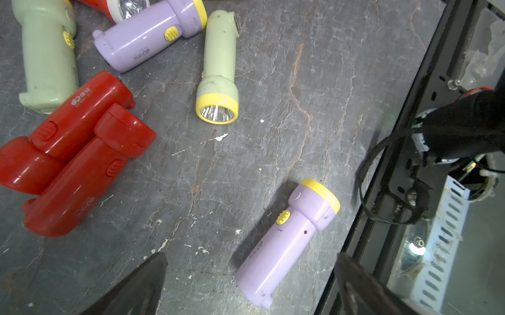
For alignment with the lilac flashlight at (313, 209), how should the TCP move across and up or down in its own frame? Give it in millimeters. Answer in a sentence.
The in-plane displacement from the gripper axis to the lilac flashlight at (313, 209) amounts to 60 millimeters to the right and 28 millimeters down.
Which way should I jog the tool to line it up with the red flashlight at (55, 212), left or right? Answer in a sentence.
To center on the red flashlight at (55, 212), the arm must translate left.
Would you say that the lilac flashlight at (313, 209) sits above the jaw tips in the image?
Yes.
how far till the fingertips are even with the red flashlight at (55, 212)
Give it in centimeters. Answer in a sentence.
The fingertips would draw level with the red flashlight at (55, 212) after a forward move of 5.2 centimeters.
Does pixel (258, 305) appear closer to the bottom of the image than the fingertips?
Yes.
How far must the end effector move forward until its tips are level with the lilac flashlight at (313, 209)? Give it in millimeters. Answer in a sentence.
Counting only the direction the gripper points, the lilac flashlight at (313, 209) is ahead of the jaw tips by 68 millimeters.
